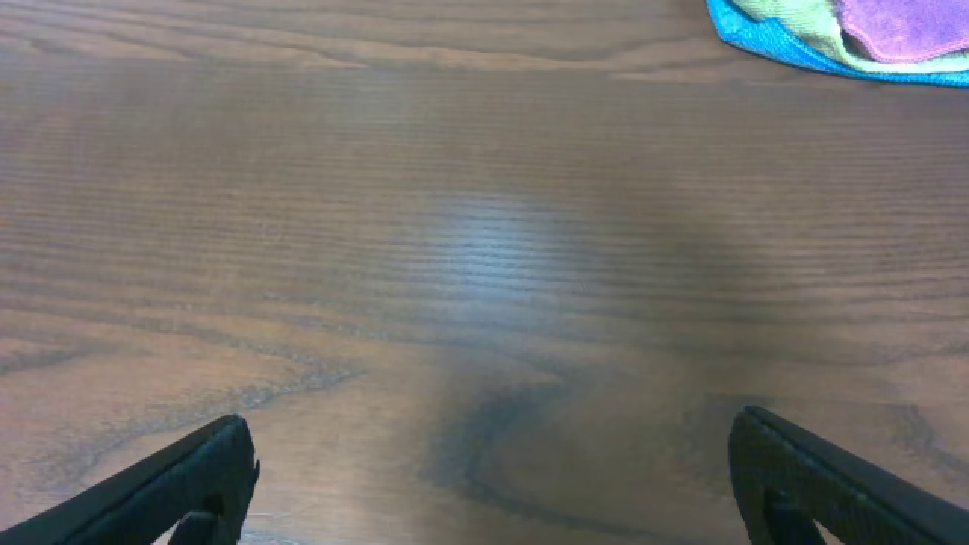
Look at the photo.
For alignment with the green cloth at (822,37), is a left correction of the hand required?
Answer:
no
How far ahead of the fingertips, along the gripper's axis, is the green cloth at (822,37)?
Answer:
Approximately 0.219 metres.
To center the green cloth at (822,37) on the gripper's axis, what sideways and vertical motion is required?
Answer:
Right 0.182 metres, then up 0.077 metres.
